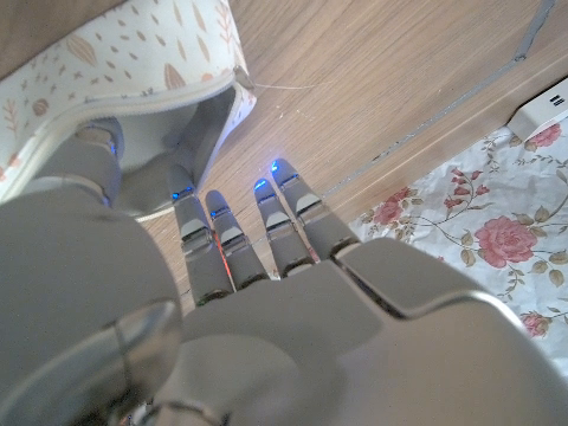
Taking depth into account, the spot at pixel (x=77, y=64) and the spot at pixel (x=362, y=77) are 8.4 in apart.
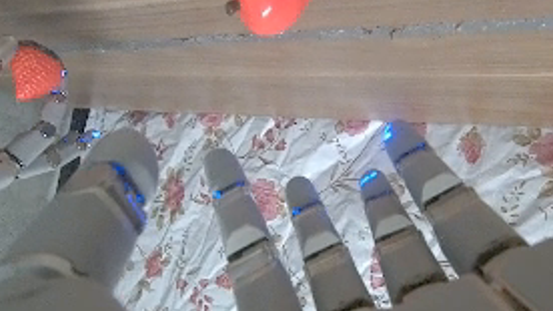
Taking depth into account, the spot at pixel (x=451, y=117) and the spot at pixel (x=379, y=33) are 8.9 in apart.
